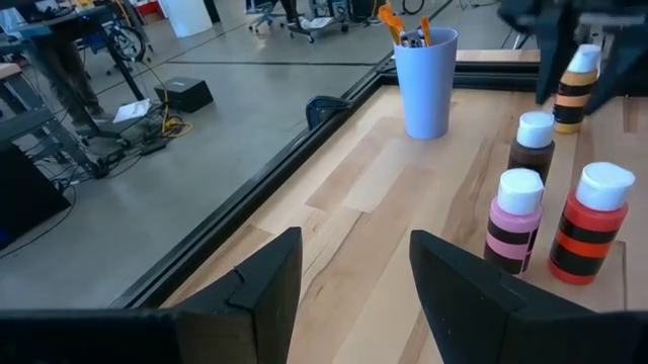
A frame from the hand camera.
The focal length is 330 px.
(1) how to center the jaws on the cup seen at (425, 81)? left or right, up or down, how much
A. left by 4.3 inches, down by 1.5 inches B. right by 4.3 inches, down by 1.5 inches C. left by 4.3 inches, up by 1.5 inches D. right by 4.3 inches, up by 1.5 inches
Solution: D
(2) How far is the cup seen at (425, 81) in front of your fingers, counting only the direction they point?
A. 6.8 inches B. 23.8 inches C. 12.7 inches
Solution: C
